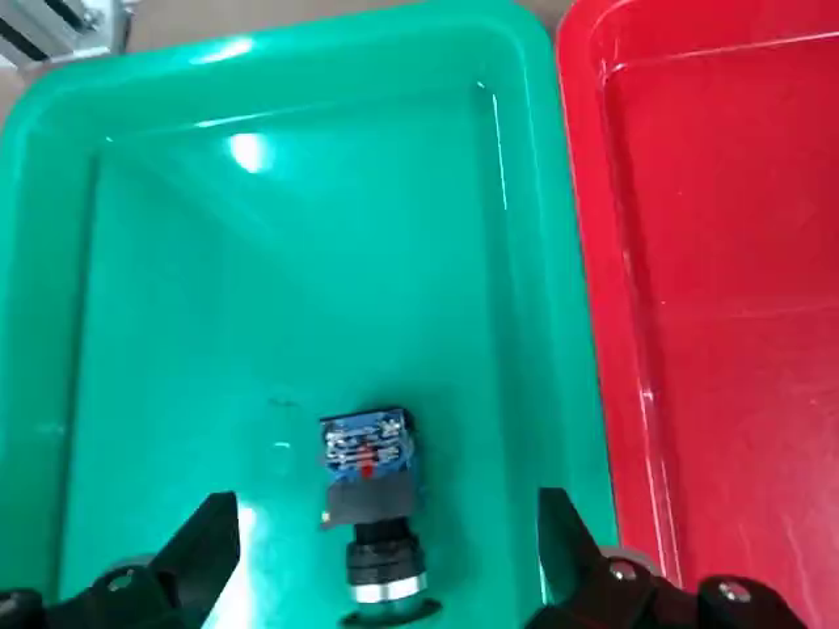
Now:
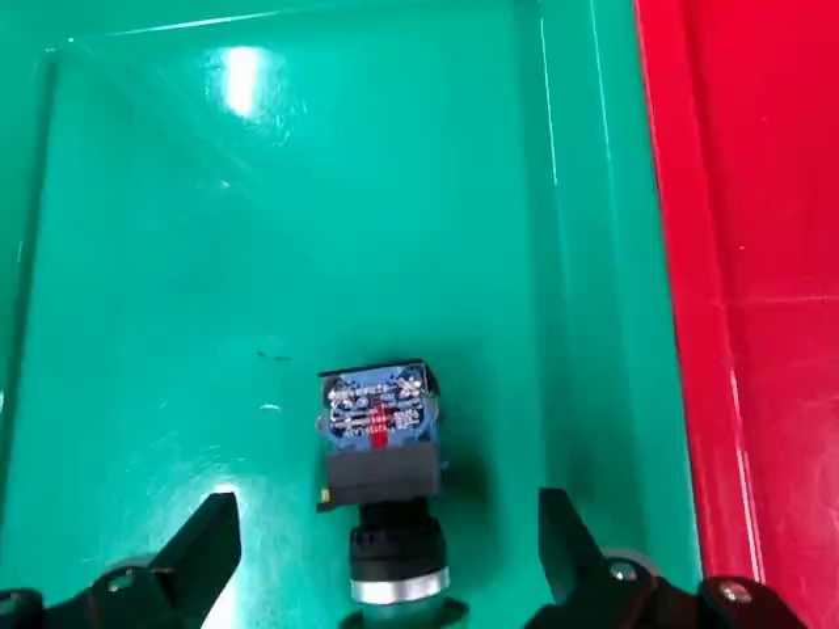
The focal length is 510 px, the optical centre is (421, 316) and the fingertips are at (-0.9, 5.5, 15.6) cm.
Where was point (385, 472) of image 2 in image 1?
[373, 497]
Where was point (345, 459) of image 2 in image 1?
[340, 487]
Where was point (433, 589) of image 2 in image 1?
[413, 589]
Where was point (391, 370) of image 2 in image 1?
[375, 415]
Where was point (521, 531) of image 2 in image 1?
[486, 542]
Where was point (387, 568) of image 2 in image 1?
[376, 574]
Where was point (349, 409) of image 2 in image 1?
[343, 447]
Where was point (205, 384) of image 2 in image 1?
[226, 427]
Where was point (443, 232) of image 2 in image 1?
[418, 293]
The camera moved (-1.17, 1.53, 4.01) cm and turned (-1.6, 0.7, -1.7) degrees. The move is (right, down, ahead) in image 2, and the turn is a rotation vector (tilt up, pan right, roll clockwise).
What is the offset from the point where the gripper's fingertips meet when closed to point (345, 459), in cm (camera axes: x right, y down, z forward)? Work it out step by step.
In image 1: (340, 487)
Lens distortion: small
Without the rotation = (340, 487) rotated by (1.6, -0.7, 1.7) degrees = (330, 469)
Shift in x = 330 - 345 = -15 px
Pixels from centre = 330 - 421 = -91 px
Depth = (focal length * move right - pixels from centre * move ahead) / shift = (510 * (-1.17) - (-91) * 4.01) / (-15) = (-596.7 - (-364.91)) / (-15) = -231.79 / (-15) = 15.5 cm
Right of the camera = (x - centre x) * depth / focal length = (345 - 421) * 15.5 / 510 = -2.3 cm
Down from the camera = (y - centre y) * depth / focal length = (459 - 316) * 15.5 / 510 = 4.3 cm
From the fingertips = (right, down, depth) - fingertips = (-2.3, 4.3, 15.5) - (-0.9, 5.5, 15.6) = (-1.4, -1.2, -0.1) cm
Between the fingers? maybe
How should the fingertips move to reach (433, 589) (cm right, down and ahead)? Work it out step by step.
In image 1: (413, 589)
Lens distortion: small
Without the rotation = (413, 589) rotated by (1.6, -0.7, 1.7) degrees = (399, 571)
Shift in x = 399 - 433 = -34 px
Pixels from centre = 399 - 421 = -22 px
Depth = (focal length * move right - pixels from centre * move ahead) / shift = (510 * (-1.17) - (-22) * 4.01) / (-34) = (-596.7 - (-88.22)) / (-34) = -508.48 / (-34) = 15.0 cm
Right of the camera = (x - centre x) * depth / focal length = (433 - 421) * 15.0 / 510 = 0.4 cm
Down from the camera = (y - centre y) * depth / focal length = (589 - 316) * 15.0 / 510 = 8.0 cm
From the fingertips = (right, down, depth) - fingertips = (0.4, 8.0, 15.0) - (-0.9, 5.5, 15.6) = (1.3, 2.5, -0.6) cm
Between the fingers? no
